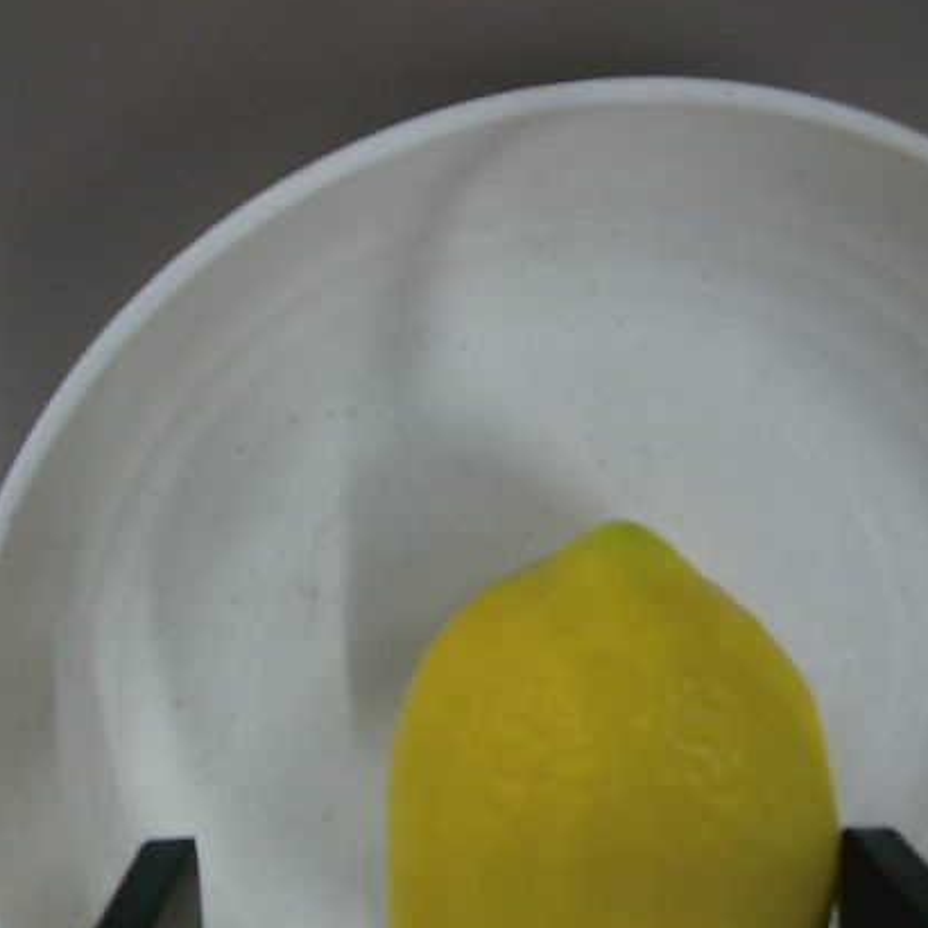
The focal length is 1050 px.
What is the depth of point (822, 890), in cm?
12.9
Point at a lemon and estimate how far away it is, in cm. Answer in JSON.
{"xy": [609, 770], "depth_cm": 12.3}
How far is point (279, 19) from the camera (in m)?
0.155
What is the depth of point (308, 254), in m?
0.150
